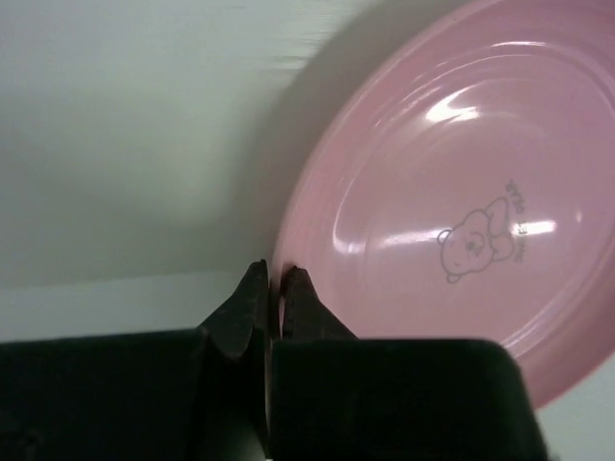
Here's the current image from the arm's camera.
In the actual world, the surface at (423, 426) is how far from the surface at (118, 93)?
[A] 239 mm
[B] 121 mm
[B]
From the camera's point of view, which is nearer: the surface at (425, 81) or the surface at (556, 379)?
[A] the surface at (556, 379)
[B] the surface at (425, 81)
[B]
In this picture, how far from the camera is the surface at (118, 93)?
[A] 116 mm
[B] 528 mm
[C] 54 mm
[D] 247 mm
[A]
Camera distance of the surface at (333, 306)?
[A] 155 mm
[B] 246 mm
[A]
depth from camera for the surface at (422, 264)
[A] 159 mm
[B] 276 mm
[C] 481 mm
[A]
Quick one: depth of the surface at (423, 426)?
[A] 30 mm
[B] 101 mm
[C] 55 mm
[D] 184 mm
[A]
